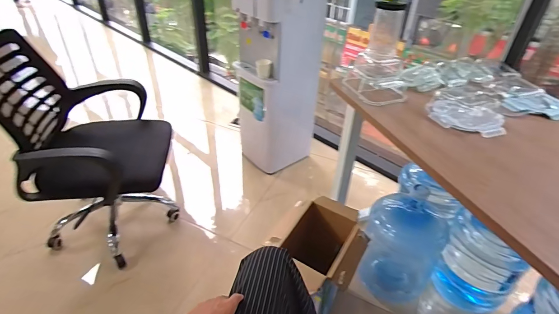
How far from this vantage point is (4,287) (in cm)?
114.8

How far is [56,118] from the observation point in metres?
1.252

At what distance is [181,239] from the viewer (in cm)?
142.9

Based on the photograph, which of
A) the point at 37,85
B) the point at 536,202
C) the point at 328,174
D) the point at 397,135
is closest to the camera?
the point at 536,202

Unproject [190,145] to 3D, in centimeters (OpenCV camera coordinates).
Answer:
(-64.8, -8.0, 236.7)

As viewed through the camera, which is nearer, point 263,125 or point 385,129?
point 385,129

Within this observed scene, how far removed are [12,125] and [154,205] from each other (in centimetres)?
63.6

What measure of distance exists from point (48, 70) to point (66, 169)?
40.5 cm

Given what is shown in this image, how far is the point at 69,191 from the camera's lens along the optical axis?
1178 mm

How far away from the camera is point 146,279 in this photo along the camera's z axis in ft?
4.116

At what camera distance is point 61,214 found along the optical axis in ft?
4.410

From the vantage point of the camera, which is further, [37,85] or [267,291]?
[37,85]

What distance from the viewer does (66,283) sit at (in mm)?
1207

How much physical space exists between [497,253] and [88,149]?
1.384m

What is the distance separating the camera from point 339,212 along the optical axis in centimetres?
112.3

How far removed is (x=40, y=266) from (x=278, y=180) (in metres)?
1.080

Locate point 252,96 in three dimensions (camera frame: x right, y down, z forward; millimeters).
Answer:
(-133, -294, 1606)

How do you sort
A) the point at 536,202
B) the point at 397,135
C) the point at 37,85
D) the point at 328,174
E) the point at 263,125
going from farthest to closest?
the point at 328,174
the point at 263,125
the point at 37,85
the point at 397,135
the point at 536,202

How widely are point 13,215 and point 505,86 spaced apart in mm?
1833

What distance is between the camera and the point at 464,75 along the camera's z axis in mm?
1042

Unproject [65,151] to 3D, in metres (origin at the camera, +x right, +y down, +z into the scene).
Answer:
(-0.702, -0.018, 1.054)

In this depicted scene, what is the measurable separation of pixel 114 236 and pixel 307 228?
774 mm

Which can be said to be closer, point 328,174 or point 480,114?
point 480,114
